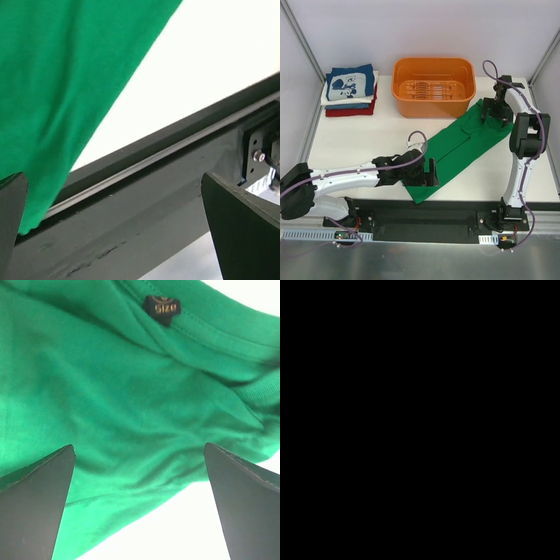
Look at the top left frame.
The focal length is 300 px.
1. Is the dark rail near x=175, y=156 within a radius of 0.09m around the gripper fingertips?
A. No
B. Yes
A. No
